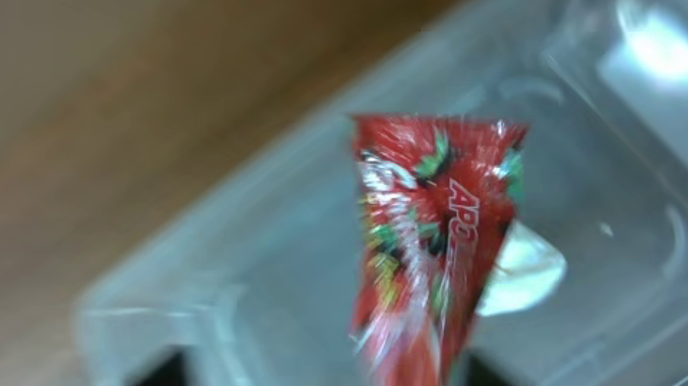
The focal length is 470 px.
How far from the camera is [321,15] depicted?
352 millimetres

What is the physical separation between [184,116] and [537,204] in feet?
0.85

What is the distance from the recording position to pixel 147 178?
34.6 cm

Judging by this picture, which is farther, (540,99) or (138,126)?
(138,126)

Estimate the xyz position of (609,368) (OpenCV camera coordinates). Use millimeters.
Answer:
(153, 101, 273)

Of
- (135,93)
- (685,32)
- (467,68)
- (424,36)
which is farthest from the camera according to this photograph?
(135,93)

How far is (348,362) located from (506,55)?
21.6 cm

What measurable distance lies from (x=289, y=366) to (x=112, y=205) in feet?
0.59

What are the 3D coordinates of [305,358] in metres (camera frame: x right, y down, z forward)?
(-0.025, 0.107, 0.299)

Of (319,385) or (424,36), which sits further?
(424,36)

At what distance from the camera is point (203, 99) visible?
1.156ft

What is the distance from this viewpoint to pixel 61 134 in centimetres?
36.6

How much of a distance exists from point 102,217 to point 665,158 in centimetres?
38.0

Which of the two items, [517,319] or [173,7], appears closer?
[517,319]

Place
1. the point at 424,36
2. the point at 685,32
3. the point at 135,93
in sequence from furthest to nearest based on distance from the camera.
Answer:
1. the point at 135,93
2. the point at 424,36
3. the point at 685,32

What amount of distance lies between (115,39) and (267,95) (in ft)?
0.42

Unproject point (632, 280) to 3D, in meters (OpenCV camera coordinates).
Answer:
(0.170, 0.052, 0.280)

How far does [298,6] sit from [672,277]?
12.12 inches

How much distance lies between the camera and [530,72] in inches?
12.27

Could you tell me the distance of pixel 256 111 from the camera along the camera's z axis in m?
0.34

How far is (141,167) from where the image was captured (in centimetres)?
34.9

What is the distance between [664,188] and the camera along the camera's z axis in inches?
11.28

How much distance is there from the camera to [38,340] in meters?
0.33
